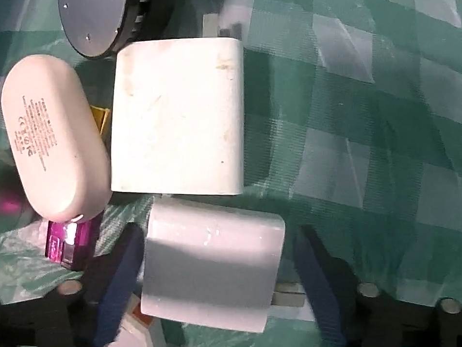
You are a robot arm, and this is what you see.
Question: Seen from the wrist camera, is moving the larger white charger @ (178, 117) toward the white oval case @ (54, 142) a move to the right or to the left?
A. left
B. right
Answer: A. left

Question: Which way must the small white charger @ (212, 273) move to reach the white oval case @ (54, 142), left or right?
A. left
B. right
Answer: A. left

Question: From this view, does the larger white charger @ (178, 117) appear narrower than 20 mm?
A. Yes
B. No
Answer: B. No

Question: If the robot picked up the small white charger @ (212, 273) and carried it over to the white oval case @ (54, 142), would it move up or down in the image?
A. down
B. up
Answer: B. up

